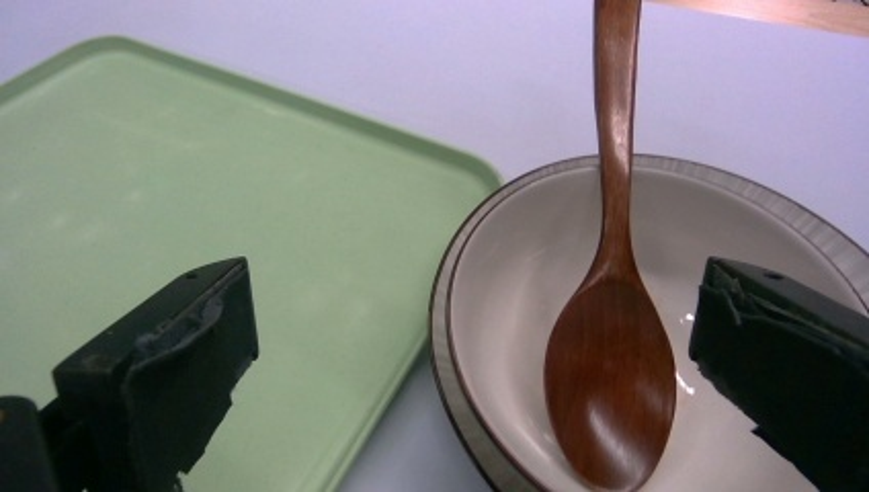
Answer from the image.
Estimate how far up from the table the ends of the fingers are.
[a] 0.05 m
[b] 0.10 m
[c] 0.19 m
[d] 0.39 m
b
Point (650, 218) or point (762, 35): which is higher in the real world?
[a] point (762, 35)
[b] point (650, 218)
b
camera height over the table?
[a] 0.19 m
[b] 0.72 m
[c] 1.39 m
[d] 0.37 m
a
